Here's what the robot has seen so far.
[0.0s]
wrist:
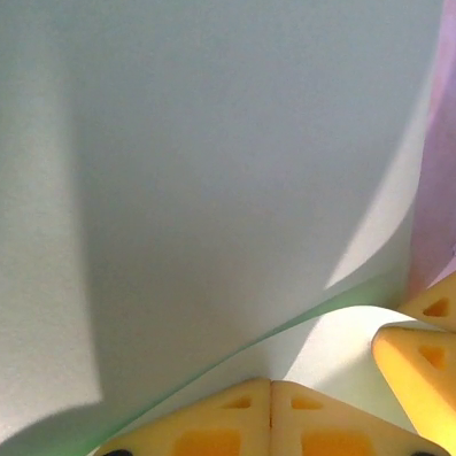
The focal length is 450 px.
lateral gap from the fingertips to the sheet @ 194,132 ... left: 0.4 inches
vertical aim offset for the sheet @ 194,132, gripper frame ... up: 2.3 inches
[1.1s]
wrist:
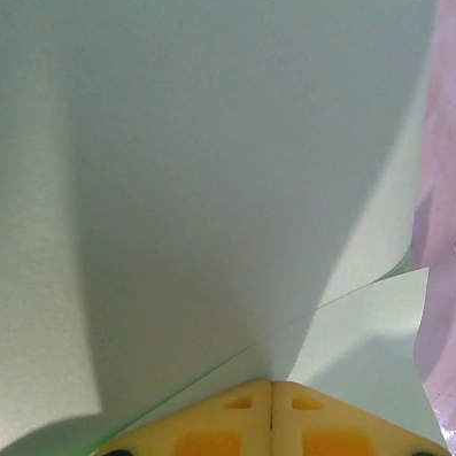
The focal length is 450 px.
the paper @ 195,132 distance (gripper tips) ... 2.3 inches
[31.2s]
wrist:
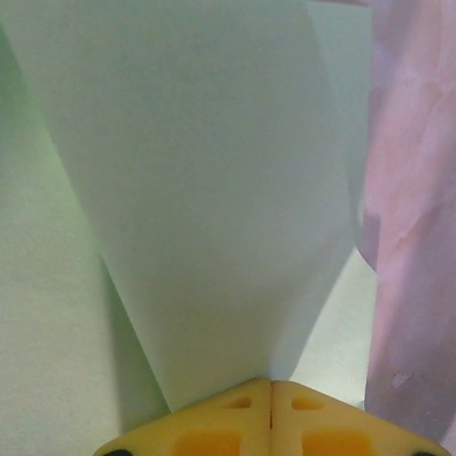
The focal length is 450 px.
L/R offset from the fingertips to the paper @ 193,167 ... left: 0.5 inches
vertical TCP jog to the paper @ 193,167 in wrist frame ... up: 2.0 inches
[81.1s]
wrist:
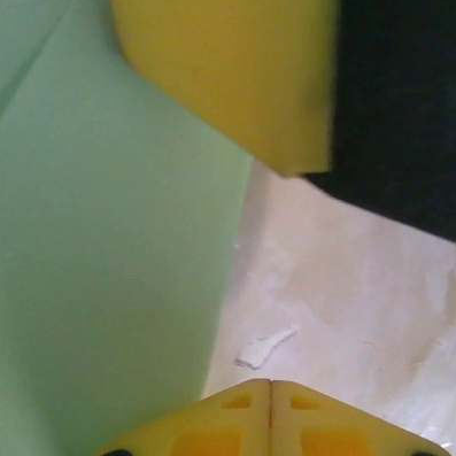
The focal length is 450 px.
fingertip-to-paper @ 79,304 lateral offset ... left: 1.3 inches
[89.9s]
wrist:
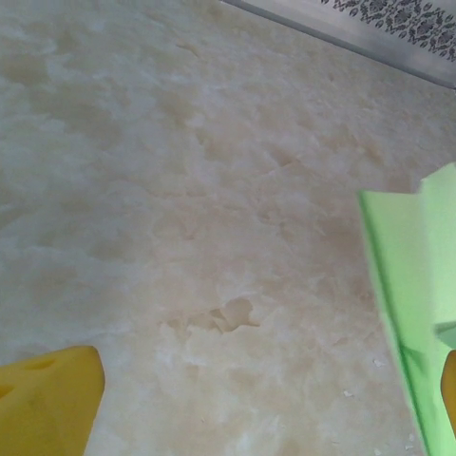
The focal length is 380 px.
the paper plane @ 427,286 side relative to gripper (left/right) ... right
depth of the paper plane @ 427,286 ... 8.8 inches
